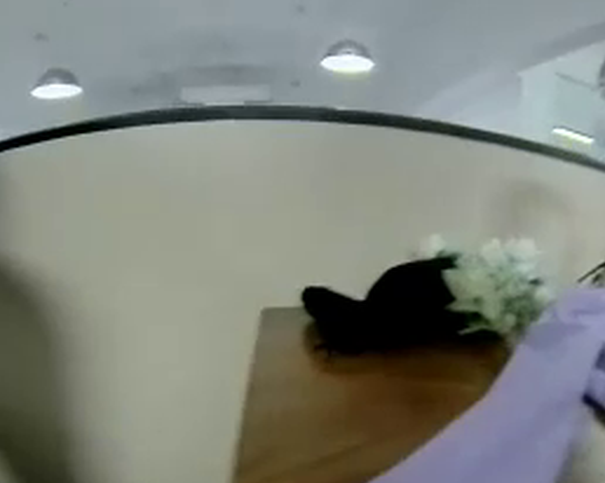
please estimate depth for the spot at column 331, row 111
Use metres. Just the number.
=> 0.521
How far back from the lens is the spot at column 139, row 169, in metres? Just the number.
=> 0.500
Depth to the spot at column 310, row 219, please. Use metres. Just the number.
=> 0.512
